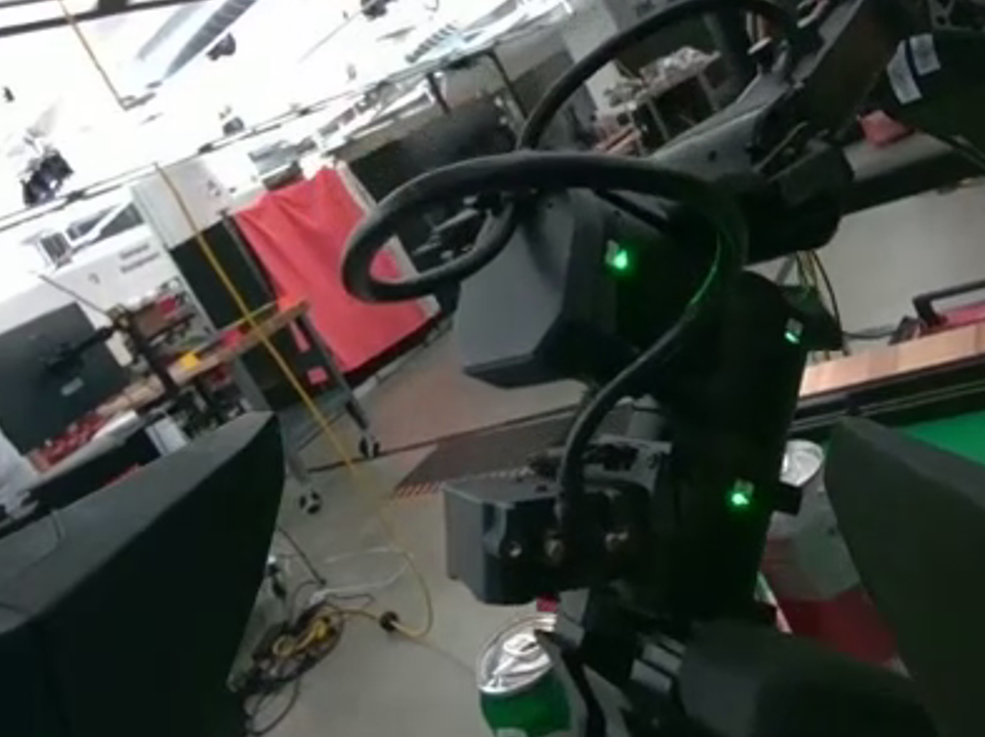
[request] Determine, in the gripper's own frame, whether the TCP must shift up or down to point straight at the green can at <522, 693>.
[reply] Down
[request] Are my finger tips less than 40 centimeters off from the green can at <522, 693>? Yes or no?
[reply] Yes
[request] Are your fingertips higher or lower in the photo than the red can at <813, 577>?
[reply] Higher
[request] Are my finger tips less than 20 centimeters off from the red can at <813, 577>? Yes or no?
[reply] No
